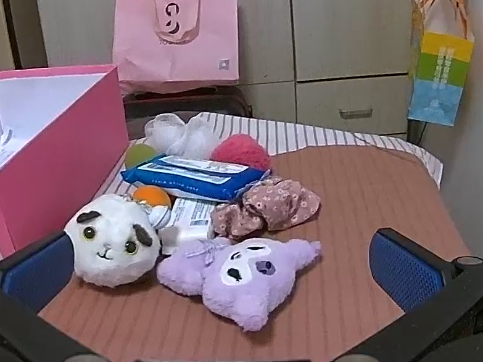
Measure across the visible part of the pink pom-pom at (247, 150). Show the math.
True size ≈ 5.6 cm
Edge pixels: (218, 144), (269, 155)
Size in pixels = sqrt((269 - 218)^2 + (155 - 144)^2) = 52 px
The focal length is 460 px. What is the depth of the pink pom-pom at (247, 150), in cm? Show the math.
Distance from the camera = focal length * true size / size in pixels = 460 * 5.6 / 52 = 49.5 cm
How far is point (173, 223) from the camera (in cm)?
39.6
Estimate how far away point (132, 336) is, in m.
0.301
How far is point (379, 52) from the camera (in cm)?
124.2
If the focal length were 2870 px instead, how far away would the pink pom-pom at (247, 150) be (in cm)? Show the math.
Distance from the camera = focal length * true size / size in pixels = 2870 * 5.6 / 52 = 309.1 cm
